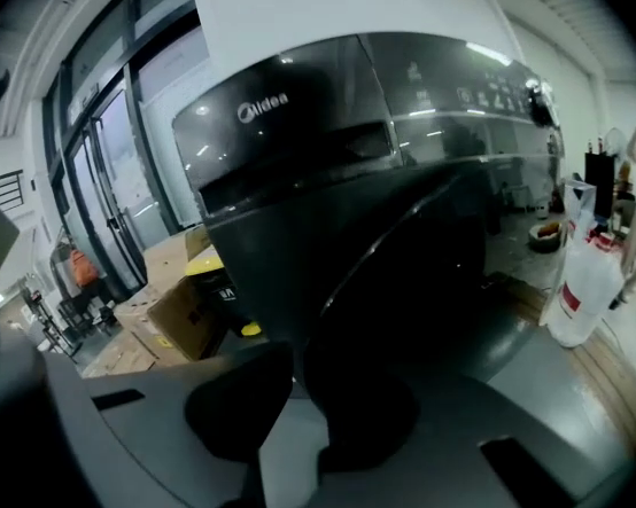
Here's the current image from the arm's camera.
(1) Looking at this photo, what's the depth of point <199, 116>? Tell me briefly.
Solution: Estimated at 4.3 inches.
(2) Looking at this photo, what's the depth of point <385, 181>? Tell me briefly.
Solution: Estimated at 5.0 inches.
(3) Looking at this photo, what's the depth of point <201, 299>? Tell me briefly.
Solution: Estimated at 33.7 inches.
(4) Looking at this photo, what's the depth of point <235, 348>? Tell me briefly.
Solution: Estimated at 33.8 inches.
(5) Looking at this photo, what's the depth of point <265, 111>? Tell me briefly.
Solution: Estimated at 4.3 inches.
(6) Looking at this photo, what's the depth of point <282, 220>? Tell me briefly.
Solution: Estimated at 5.8 inches.
